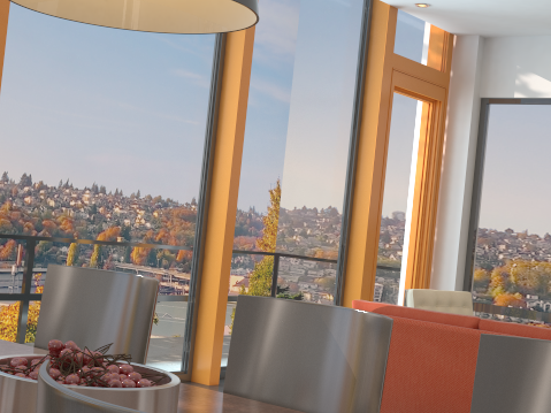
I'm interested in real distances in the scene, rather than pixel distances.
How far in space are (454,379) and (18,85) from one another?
298 centimetres

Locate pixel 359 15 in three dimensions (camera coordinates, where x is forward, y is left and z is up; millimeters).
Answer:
(8797, -716, 1639)

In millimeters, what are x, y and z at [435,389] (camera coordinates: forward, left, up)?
(4637, -711, -817)

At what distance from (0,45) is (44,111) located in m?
0.63

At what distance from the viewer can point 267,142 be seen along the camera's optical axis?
7843 millimetres

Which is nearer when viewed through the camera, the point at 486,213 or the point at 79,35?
the point at 79,35

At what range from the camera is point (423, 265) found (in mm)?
9714

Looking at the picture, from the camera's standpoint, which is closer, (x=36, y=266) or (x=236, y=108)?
(x=36, y=266)

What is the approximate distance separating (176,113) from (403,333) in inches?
113

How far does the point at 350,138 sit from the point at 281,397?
621cm

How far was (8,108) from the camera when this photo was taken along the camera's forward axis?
5.77 metres

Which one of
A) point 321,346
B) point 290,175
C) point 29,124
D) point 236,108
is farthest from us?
point 290,175

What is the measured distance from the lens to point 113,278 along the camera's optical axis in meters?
3.20

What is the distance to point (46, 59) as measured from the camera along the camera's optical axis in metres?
5.98

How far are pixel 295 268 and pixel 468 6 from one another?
2.63 metres

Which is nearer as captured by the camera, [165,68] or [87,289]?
[87,289]

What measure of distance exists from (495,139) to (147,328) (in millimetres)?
7300

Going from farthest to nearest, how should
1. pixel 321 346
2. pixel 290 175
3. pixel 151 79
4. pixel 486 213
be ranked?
1. pixel 486 213
2. pixel 290 175
3. pixel 151 79
4. pixel 321 346

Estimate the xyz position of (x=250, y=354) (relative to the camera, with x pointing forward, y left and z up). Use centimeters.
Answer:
(276, 7, -40)

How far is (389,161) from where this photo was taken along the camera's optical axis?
9209 millimetres

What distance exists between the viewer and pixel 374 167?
8.80 m

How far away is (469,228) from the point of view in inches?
388

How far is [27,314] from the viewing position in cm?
600
